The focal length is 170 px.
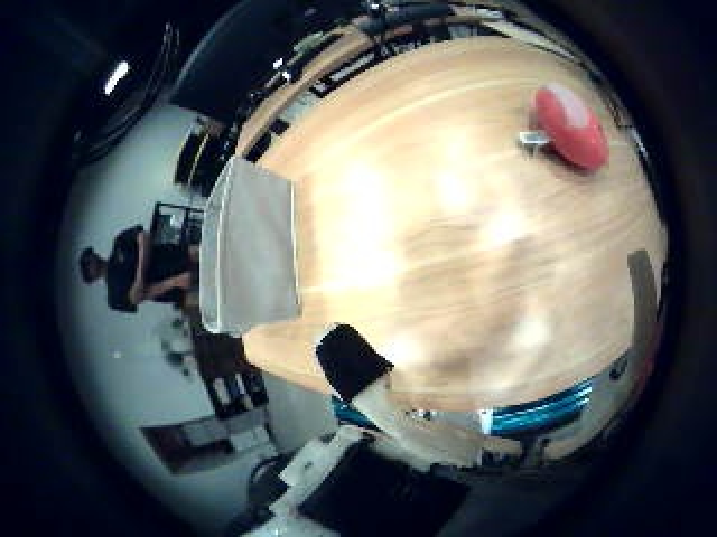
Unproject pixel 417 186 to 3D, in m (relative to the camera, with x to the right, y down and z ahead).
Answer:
(0.088, -0.109, 0.215)

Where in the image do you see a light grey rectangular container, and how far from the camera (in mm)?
[252,242], 266 mm

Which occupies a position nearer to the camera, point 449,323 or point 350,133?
point 449,323

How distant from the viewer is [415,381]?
0.195 metres

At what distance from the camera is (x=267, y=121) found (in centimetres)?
43.8

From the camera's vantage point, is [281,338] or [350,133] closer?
[350,133]

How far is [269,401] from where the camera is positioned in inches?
70.11

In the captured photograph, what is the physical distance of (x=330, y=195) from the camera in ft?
1.001

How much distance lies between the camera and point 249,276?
0.822 feet

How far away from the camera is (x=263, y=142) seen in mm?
1800

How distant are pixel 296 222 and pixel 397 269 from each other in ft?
0.818

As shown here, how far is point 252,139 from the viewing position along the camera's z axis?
49.0 centimetres

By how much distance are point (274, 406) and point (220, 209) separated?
8.589 feet

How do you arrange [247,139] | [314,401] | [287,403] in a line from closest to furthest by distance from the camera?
[247,139] → [314,401] → [287,403]

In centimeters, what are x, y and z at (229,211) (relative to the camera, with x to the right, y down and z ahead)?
(-21.6, -9.1, 23.7)

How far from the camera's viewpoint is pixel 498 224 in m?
0.157

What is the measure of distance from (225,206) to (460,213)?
1.172 ft

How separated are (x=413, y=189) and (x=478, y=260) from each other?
13.0 centimetres
